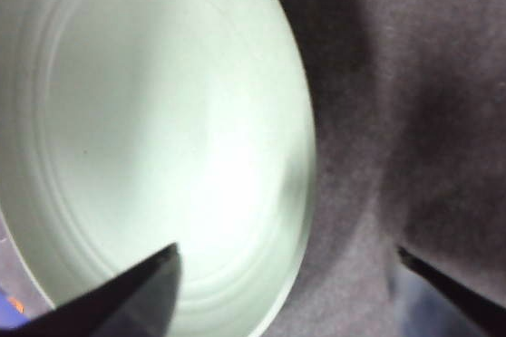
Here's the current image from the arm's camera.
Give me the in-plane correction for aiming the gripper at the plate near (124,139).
Left by 7.6 cm, up by 1.7 cm
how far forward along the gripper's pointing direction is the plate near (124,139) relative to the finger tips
7.3 cm
